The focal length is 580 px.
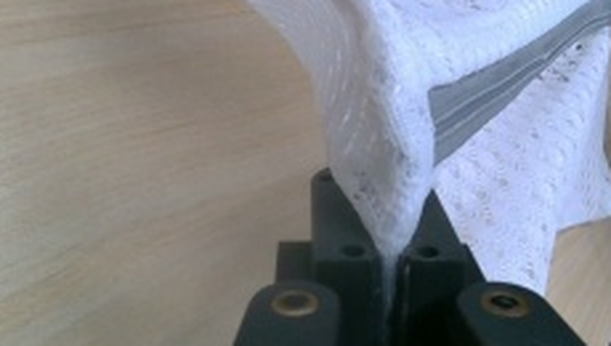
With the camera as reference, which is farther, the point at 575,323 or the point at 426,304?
the point at 575,323

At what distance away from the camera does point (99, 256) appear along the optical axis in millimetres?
116

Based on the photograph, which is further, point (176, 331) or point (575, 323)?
point (575, 323)

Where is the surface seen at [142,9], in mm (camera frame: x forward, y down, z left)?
(139, -39, 39)

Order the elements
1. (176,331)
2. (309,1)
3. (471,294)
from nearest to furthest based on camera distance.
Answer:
(471,294), (309,1), (176,331)

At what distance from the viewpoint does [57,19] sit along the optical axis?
0.401 feet

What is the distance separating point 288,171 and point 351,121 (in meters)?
0.066

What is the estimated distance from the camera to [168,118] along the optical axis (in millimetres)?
136

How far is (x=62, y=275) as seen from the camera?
0.110m

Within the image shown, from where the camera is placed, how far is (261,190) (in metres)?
0.152

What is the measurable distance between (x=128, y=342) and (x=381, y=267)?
0.060 metres

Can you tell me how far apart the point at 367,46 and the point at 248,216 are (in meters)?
0.066

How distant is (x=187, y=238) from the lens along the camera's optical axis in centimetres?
13.2

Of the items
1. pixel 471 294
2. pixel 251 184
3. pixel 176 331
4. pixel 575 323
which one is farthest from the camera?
pixel 575 323

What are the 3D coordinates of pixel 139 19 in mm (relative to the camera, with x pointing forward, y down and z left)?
(138, -36, 39)

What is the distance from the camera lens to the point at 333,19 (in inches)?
3.88

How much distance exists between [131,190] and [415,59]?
0.067 meters

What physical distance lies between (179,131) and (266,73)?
3.8cm

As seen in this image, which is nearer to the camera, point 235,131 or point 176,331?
point 176,331

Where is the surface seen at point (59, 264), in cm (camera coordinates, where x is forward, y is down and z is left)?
(11.0, 1.8, 4.7)

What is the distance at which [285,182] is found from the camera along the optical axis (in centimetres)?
15.9

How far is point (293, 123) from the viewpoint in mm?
167

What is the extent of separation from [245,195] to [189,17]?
0.158ft
